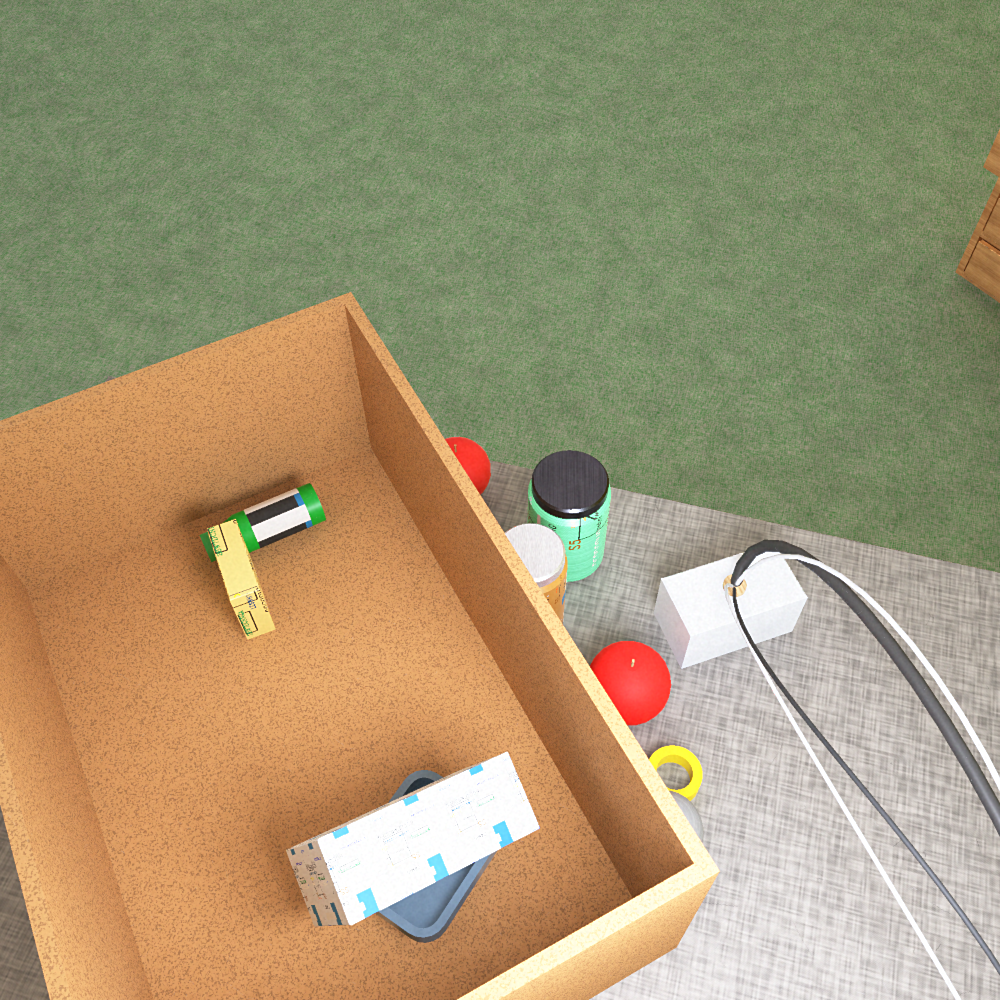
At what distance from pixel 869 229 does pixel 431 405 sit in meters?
1.09

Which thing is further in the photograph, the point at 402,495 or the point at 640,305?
the point at 640,305

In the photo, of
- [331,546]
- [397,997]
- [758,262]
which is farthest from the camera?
[758,262]

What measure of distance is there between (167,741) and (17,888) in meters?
0.17

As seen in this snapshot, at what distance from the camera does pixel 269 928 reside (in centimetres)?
86.0

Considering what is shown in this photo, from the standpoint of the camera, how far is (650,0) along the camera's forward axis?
2907 mm

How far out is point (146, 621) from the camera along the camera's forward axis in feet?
3.37

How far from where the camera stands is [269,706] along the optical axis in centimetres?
97.3

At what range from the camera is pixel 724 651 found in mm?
993

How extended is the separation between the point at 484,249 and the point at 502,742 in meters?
1.59

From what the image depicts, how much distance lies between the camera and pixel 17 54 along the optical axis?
2.80 metres

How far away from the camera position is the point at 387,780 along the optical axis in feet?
3.05

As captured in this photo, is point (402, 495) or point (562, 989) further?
point (402, 495)

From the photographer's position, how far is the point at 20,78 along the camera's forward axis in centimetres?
273.2

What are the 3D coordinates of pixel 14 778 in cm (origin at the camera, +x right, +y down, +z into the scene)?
(-33.3, 19.1, 71.6)

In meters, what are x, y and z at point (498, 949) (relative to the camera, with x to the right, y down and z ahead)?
(-0.001, 0.365, 0.849)

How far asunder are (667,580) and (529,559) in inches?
5.77
